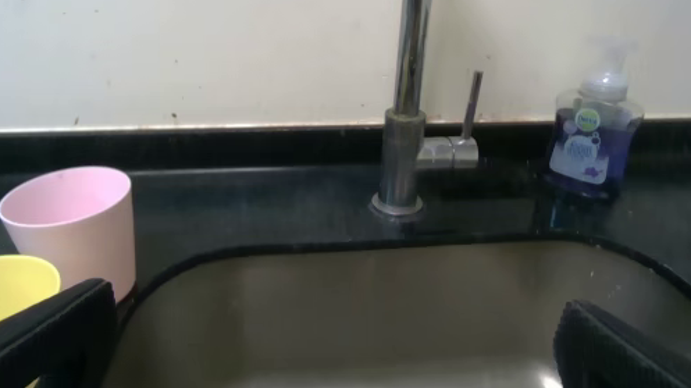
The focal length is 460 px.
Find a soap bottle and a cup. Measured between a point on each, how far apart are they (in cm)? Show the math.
Soap bottle: pixel (598, 118), depth ≈ 45.1 cm
Cup: pixel (61, 235), depth ≈ 27.0 cm
Difference across the image ≈ 43.3 cm
Depth difference = 45.1 − 27.0 = 18.1 cm
Distance = √(difference across the image² + depth difference²) = √(43.3² + 18.1²) = 46.9 cm
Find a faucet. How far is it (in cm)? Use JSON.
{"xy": [410, 152], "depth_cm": 40.8}
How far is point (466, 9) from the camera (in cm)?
47.0
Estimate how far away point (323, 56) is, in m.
0.468
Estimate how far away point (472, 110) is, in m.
0.430
